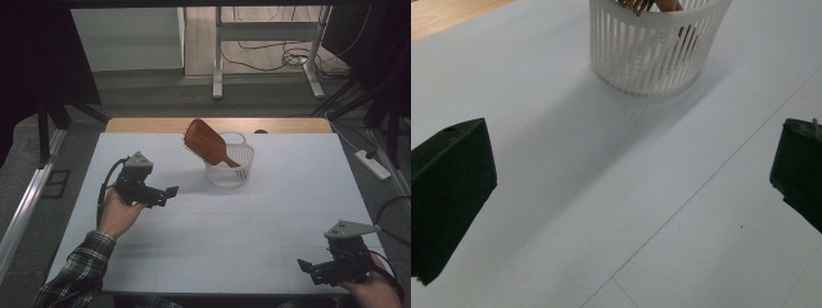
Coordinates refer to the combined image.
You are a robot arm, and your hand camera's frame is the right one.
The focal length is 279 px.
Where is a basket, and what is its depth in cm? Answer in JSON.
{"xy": [658, 44], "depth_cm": 21.9}
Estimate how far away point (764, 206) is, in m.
0.224
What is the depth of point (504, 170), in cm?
22.3
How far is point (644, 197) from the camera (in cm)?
22.1
